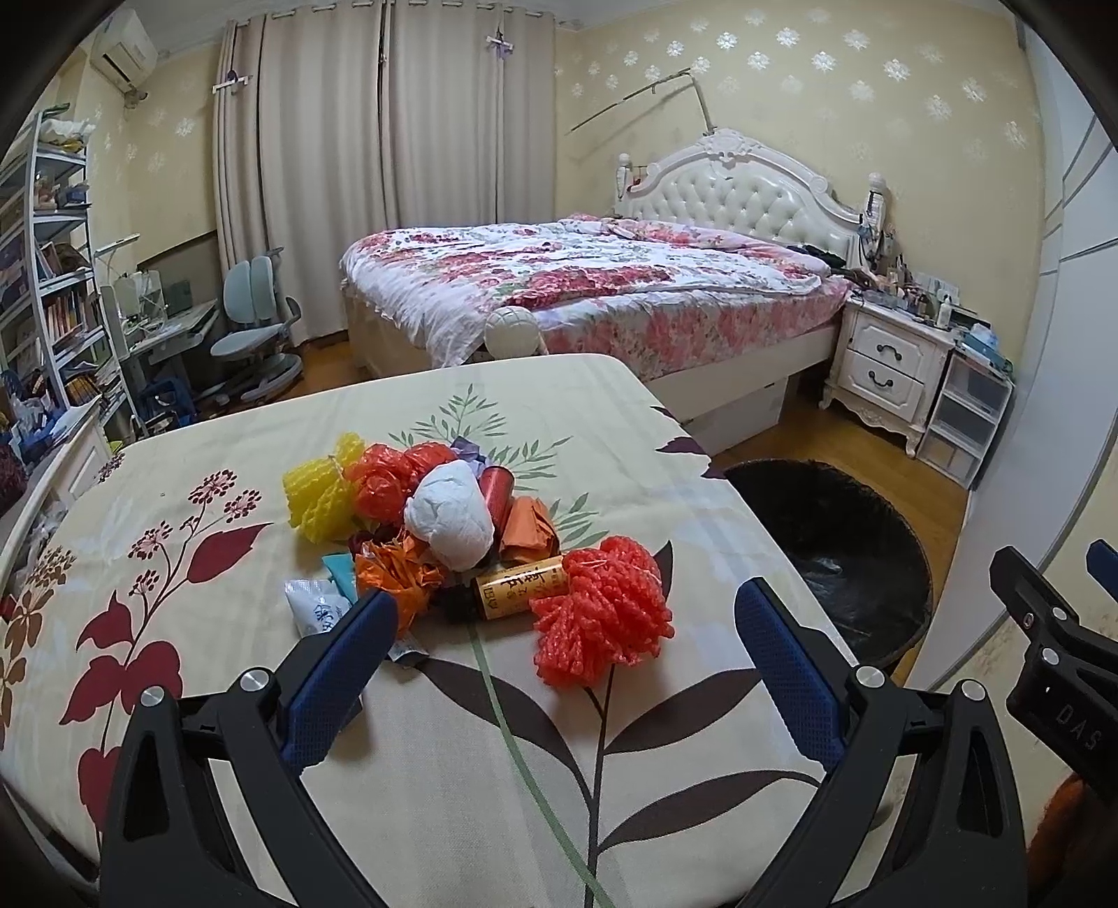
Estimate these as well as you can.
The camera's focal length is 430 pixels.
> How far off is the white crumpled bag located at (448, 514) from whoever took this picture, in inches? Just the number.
8.0
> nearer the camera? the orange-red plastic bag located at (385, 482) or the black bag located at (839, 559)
orange-red plastic bag
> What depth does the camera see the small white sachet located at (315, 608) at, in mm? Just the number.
188
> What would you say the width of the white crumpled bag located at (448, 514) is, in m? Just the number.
0.049
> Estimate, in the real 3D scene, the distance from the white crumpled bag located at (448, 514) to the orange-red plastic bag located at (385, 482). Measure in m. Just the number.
0.056
